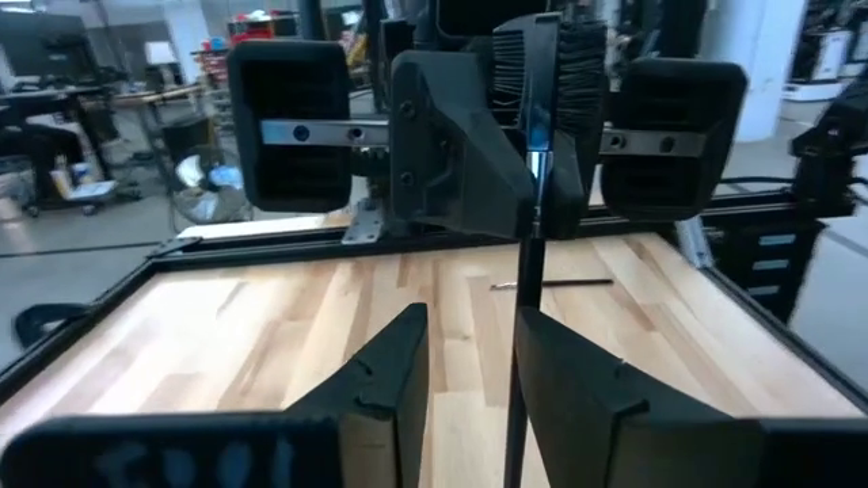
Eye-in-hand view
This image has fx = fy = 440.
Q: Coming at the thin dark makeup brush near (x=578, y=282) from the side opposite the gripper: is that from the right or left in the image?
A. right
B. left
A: A. right
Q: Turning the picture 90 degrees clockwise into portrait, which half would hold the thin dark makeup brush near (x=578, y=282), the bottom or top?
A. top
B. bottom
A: B. bottom
